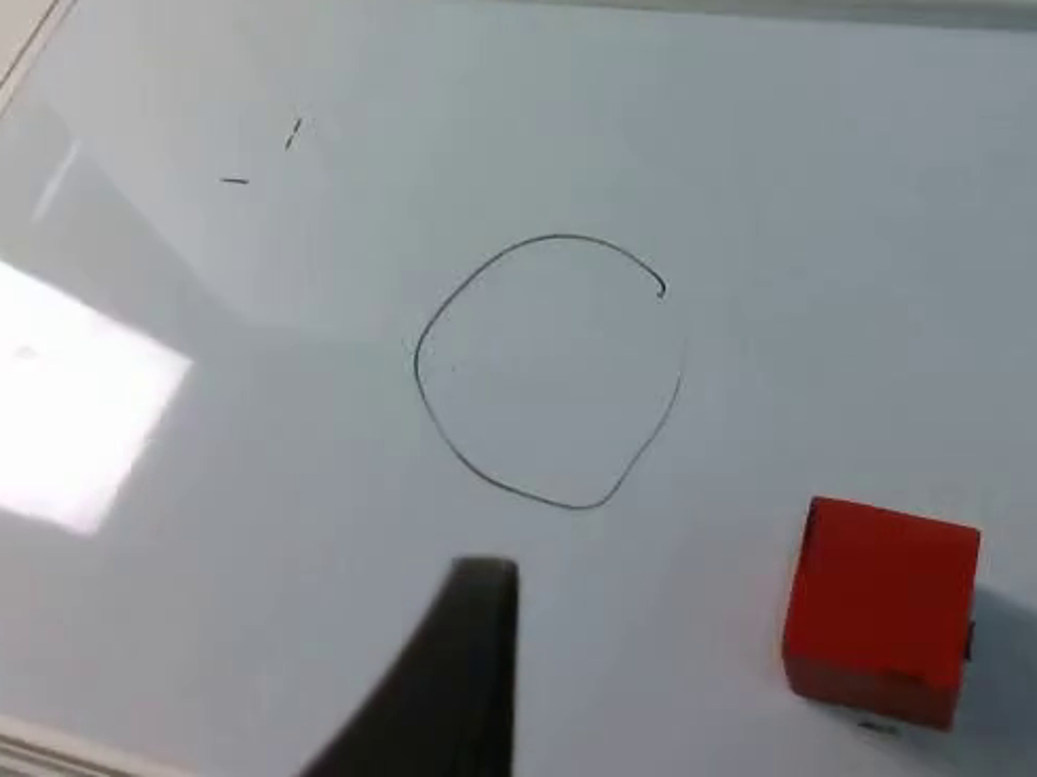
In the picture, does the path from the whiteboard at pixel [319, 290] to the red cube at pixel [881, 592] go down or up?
down
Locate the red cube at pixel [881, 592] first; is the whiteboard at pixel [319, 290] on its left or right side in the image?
left
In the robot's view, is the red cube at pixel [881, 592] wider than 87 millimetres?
no
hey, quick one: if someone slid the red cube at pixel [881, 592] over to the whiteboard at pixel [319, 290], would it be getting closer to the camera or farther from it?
farther
